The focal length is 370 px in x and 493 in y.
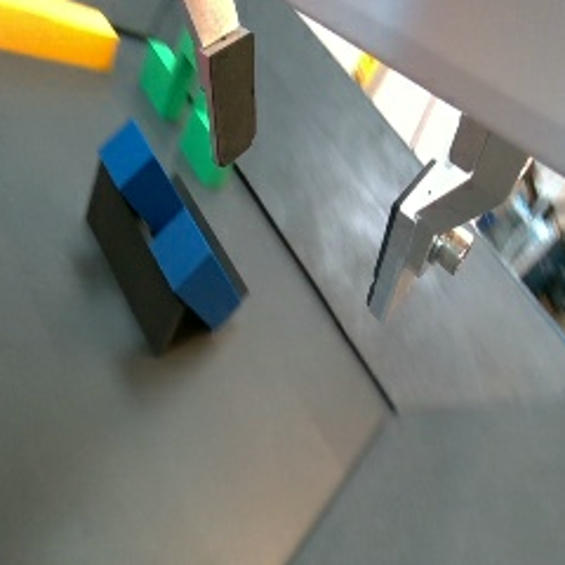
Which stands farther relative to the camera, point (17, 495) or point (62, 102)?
point (62, 102)

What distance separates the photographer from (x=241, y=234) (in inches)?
17.40

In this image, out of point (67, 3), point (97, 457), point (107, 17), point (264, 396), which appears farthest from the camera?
point (107, 17)

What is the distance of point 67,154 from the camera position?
0.342 meters

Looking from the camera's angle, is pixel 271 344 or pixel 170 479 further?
pixel 271 344

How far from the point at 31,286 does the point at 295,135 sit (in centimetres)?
36.4

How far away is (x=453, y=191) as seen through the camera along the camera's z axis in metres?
0.092

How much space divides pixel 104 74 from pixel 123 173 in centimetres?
27.1

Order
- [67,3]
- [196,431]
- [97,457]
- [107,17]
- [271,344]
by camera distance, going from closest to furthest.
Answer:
1. [97,457]
2. [196,431]
3. [271,344]
4. [67,3]
5. [107,17]

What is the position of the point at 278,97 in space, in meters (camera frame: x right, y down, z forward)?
(-0.005, -0.201, 0.535)

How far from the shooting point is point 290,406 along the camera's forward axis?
337 millimetres

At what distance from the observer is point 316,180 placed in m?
0.500

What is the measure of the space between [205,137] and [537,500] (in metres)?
0.416

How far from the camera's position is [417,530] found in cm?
26.9

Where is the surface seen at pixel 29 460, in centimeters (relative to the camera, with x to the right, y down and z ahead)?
(-14.0, 7.4, 19.9)

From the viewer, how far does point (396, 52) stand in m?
0.069

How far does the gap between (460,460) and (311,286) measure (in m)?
0.220

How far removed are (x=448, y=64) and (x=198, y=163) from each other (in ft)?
1.354

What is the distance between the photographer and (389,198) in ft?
1.606

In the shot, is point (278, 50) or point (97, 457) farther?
point (278, 50)

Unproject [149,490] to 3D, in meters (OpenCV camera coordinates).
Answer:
(-0.083, 0.098, 0.227)

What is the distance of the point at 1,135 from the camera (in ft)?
1.010

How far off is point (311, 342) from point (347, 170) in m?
0.197
